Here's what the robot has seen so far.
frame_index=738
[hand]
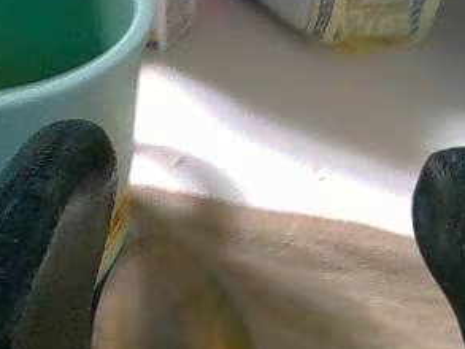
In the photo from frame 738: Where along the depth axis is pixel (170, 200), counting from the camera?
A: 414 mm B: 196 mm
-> B: 196 mm
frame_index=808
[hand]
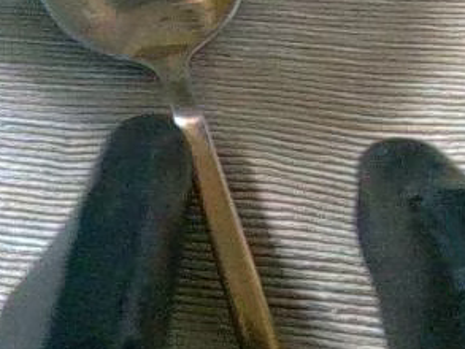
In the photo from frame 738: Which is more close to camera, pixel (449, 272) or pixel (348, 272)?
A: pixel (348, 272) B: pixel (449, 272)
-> B: pixel (449, 272)
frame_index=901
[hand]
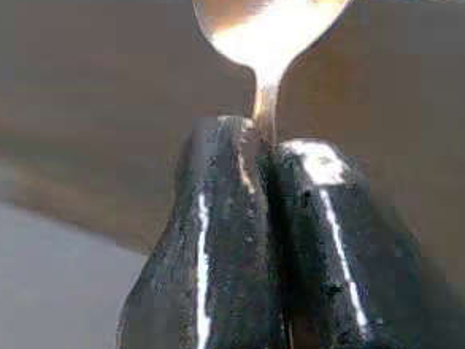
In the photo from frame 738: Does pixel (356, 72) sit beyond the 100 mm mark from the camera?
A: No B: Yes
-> B: Yes
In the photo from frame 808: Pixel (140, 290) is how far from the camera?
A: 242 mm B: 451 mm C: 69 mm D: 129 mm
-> C: 69 mm
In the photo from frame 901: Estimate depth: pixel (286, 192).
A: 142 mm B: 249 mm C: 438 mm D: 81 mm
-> D: 81 mm
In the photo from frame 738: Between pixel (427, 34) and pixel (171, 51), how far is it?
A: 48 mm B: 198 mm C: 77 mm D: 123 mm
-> D: 123 mm
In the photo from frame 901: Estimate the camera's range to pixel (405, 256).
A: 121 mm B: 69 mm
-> B: 69 mm
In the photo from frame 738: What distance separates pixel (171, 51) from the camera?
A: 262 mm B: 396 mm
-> A: 262 mm
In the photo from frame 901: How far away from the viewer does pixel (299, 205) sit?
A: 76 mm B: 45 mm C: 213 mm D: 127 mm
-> A: 76 mm
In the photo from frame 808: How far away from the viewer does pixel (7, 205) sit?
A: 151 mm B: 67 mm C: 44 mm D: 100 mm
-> D: 100 mm
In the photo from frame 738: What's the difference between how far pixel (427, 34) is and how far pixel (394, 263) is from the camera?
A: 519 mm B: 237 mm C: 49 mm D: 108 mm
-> D: 108 mm
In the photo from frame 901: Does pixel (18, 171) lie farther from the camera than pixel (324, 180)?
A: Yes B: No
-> A: Yes
